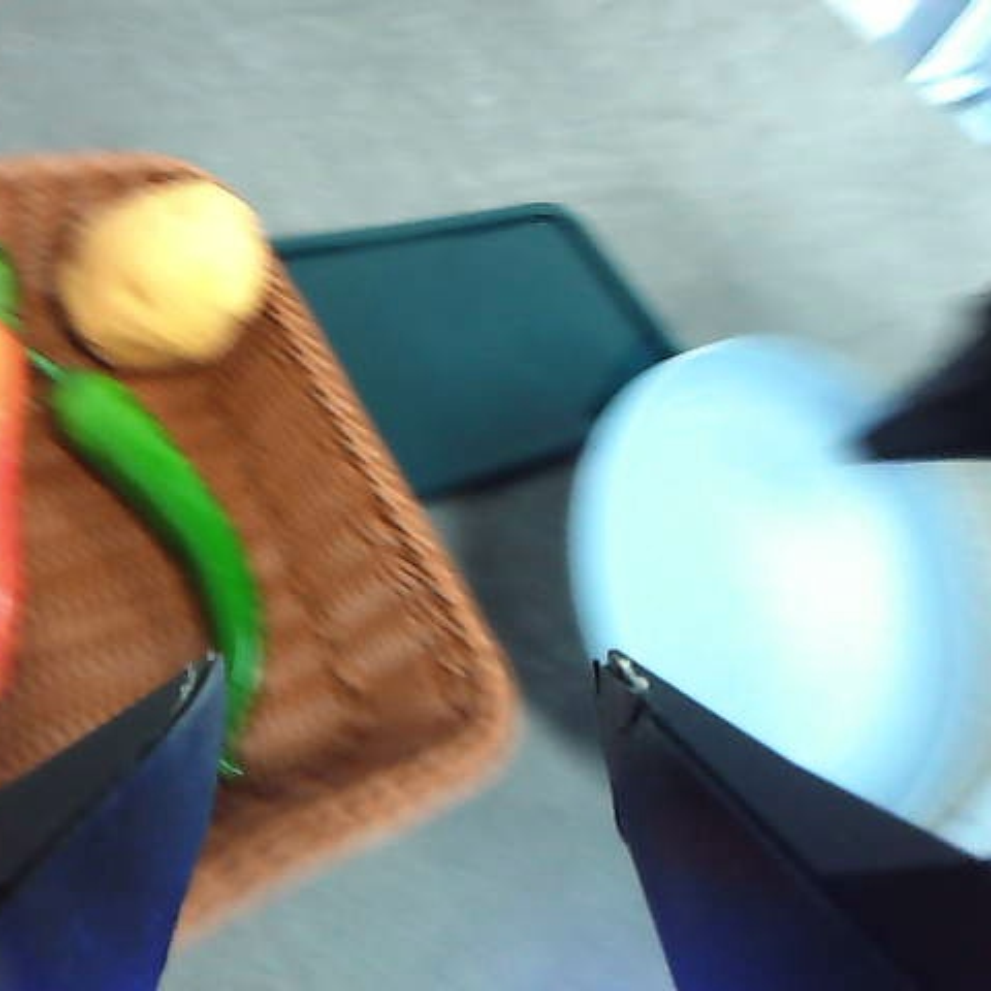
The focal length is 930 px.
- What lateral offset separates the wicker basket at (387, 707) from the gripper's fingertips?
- Left by 0.011 m
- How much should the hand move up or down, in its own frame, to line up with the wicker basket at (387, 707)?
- Down by 0.130 m
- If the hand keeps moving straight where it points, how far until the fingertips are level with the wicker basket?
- 0.202 m
